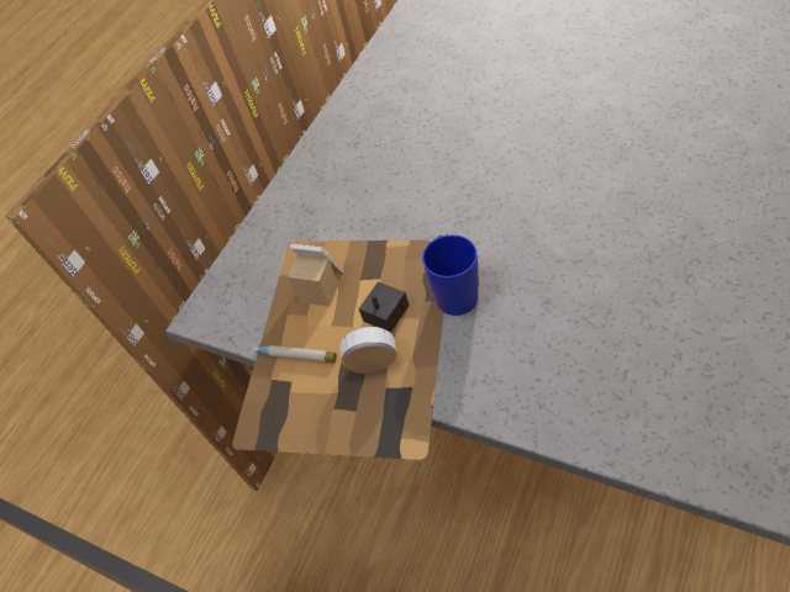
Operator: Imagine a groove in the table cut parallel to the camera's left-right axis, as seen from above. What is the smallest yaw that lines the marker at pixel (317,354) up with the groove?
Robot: 13 deg
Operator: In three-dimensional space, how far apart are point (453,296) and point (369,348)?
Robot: 15.7 cm
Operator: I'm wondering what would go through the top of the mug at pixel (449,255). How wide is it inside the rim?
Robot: 7.9 cm
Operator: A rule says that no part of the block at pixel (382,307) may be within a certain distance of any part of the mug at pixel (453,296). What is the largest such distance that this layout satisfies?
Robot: 4.2 cm
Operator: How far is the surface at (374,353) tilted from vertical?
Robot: 0 deg
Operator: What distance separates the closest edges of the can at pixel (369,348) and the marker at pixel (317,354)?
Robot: 2.4 cm
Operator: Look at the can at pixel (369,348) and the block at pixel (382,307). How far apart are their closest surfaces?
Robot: 3.5 cm
